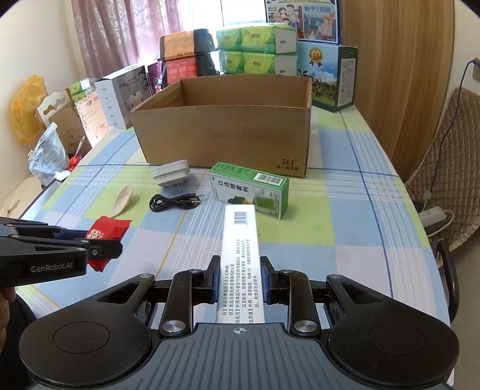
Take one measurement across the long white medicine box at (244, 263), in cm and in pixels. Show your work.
Real size ≈ 2.2 cm
Endpoints: (220, 263), (260, 263)
Apparent size = 260 - 220 = 40 px
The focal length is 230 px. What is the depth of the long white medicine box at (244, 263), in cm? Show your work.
Distance = focal length * real size / apparent size = 230 * 2.2 / 40 = 12.7 cm
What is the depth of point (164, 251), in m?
0.295
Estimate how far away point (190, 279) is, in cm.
8.9
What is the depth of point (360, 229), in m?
0.291
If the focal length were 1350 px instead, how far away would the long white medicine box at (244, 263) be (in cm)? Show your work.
Distance = focal length * real size / apparent size = 1350 * 2.2 / 40 = 74.3 cm
